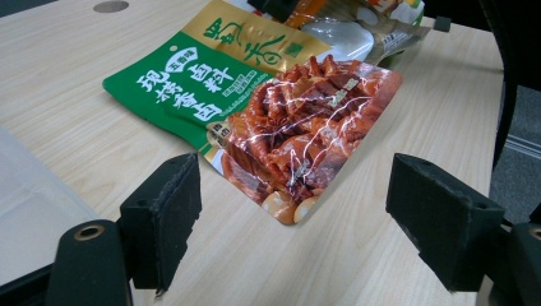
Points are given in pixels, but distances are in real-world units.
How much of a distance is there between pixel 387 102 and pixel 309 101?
65 mm

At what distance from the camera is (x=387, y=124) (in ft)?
0.82

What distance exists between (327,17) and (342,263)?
250 millimetres

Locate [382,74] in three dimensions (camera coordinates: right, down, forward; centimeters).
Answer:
(9.6, -6.8, 23.9)

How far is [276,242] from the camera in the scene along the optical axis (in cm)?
17.7

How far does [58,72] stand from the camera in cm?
29.6

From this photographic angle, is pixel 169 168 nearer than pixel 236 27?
Yes

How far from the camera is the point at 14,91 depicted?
0.895 ft

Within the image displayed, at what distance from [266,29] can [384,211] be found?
0.672 ft

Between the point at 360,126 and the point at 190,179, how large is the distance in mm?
164

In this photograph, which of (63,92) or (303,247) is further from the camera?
(63,92)

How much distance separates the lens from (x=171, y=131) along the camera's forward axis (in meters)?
0.23

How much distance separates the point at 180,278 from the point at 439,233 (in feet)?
0.46

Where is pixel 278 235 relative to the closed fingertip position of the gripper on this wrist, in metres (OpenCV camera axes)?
(-0.004, 0.046, 0.067)

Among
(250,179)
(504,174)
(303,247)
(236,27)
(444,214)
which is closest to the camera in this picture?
(444,214)

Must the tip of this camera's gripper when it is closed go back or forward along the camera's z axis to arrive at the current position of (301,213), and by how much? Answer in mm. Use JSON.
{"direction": "forward", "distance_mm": 74}

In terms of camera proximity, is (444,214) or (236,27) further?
(236,27)

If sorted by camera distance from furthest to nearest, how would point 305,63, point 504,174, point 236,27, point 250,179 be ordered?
point 504,174 → point 236,27 → point 305,63 → point 250,179

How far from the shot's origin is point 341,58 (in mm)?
260

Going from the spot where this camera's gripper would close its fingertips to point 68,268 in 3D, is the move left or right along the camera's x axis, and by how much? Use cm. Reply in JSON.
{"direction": "left", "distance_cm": 4.8}

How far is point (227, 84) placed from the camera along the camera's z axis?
0.840 ft

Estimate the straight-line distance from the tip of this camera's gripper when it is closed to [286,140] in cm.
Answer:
9.9

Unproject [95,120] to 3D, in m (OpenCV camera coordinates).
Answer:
(-0.158, -0.030, 0.248)

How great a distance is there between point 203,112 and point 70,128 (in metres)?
0.12

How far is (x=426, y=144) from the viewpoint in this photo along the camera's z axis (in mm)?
236

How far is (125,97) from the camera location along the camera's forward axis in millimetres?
257

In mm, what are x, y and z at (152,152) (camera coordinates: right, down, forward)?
(-96, -1, 224)
